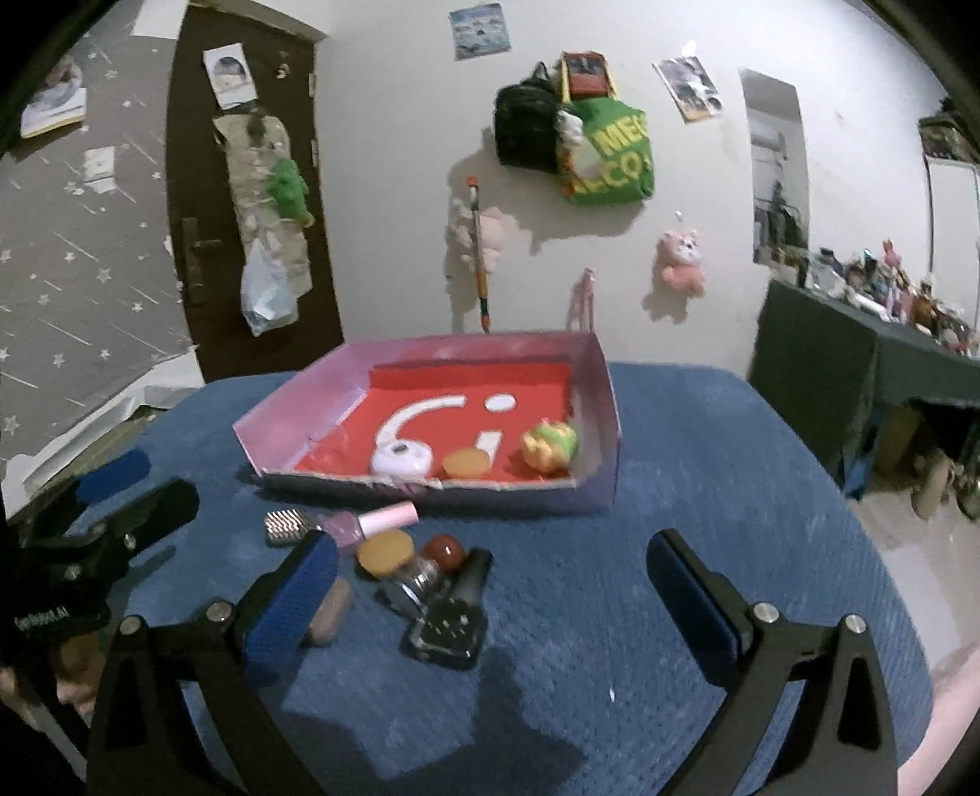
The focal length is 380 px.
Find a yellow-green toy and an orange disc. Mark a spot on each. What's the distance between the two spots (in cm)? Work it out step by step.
Yellow-green toy: pixel (550, 446), depth ≈ 28.2 cm
Orange disc: pixel (467, 463), depth ≈ 29.5 cm
Gap in the image plane ≈ 6.5 cm
Depth gap = 29.5 - 28.2 = 1.3 cm
Distance = √(gap in the image plane² + depth gap²) = √(6.5² + 1.3²) = 6.6 cm
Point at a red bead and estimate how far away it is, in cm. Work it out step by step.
Position in the image: (446, 550)
Edges: (428, 540), (461, 564)
Size in the image = √((461 - 428)² + (564 - 540)²) = 41 px
Physical size ≈ 2.4 cm
Distance from the camera = focal length × physical size / size in the image = 380 × 2.4 / 41 = 22.2 cm
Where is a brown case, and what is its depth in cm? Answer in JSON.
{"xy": [328, 616], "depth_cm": 17.8}
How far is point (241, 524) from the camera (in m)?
0.267
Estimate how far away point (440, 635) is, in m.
0.166
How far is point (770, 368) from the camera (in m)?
1.170
